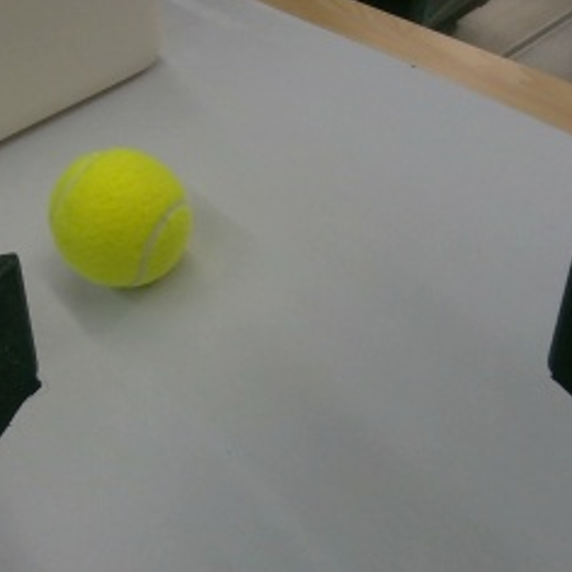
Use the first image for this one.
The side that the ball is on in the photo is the left.
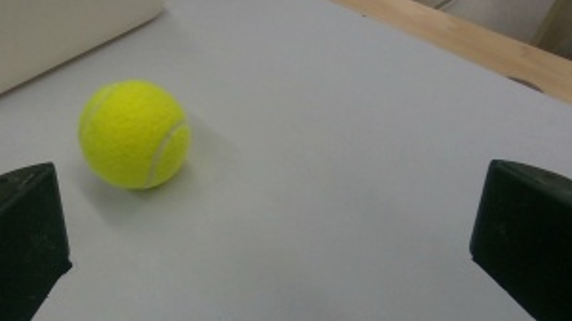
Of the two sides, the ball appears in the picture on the left.
